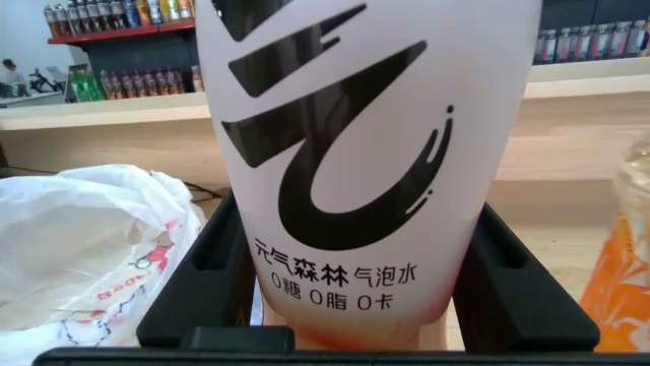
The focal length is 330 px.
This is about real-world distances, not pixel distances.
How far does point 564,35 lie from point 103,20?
249.9cm

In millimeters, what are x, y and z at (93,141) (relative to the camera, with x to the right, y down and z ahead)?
(-477, -90, 676)

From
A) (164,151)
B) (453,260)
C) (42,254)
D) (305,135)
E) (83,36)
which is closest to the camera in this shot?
(305,135)

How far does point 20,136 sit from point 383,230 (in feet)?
2.87

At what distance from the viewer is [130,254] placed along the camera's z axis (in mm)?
475

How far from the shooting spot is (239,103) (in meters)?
0.06

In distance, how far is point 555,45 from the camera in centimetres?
158.2

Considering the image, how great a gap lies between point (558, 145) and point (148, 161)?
0.73 m

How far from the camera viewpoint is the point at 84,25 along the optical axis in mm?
1944

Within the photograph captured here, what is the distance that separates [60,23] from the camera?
1.94 metres

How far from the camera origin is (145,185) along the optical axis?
46.6 centimetres

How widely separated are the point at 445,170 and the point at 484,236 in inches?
1.57

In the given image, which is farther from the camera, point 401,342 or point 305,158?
point 401,342

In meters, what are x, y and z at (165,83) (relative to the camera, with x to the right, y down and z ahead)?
(-0.970, -0.617, 1.993)

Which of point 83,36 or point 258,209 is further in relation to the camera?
point 83,36

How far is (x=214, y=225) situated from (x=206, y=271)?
1.8cm

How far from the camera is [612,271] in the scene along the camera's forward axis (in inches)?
9.33

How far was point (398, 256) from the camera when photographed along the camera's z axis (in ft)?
0.23

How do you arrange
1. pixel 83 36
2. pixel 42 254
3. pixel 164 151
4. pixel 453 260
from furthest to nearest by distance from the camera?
pixel 83 36, pixel 164 151, pixel 42 254, pixel 453 260

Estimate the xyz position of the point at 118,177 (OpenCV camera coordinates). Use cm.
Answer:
(-29.1, -1.1, 46.3)

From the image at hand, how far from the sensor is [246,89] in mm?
58

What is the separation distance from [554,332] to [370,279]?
0.121ft
